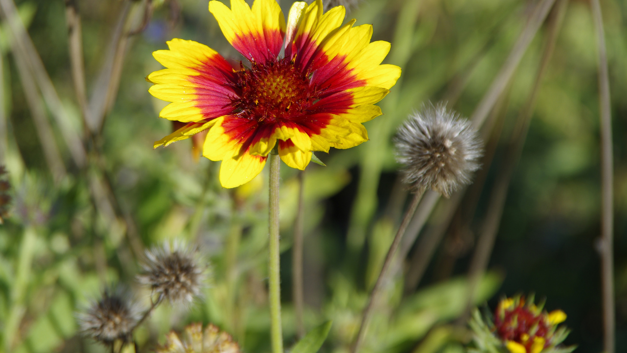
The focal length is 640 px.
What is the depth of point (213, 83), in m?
0.17
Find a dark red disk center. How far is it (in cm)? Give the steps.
Pixel: (272, 91)
Edges: (236, 93), (316, 90)
Span in pixels = √((316 − 236)² + (93 − 90)²) = 80 px
Physical span ≈ 2.1 cm
Distance from the camera = focal length × physical span / span in pixels = 640 × 2.1 / 80 = 16.8 cm
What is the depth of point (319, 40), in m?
0.16
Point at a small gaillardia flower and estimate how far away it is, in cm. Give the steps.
Pixel: (275, 85)
Edges: (153, 94), (397, 67)
Span in pixels = √((397 − 153)² + (94 − 67)²) = 245 px
Physical span ≈ 6.2 cm
Distance from the camera = focal length × physical span / span in pixels = 640 × 6.2 / 245 = 16.2 cm
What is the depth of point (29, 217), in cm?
20.5
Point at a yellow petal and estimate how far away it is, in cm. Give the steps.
Pixel: (184, 132)
Edges: (153, 147), (217, 119)
Span in pixels = √((217 − 153)² + (147 − 119)²) = 70 px
Physical span ≈ 1.6 cm
Distance from the camera = focal length × physical span / span in pixels = 640 × 1.6 / 70 = 14.6 cm
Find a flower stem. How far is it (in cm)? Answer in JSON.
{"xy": [71, 12], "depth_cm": 18.6}
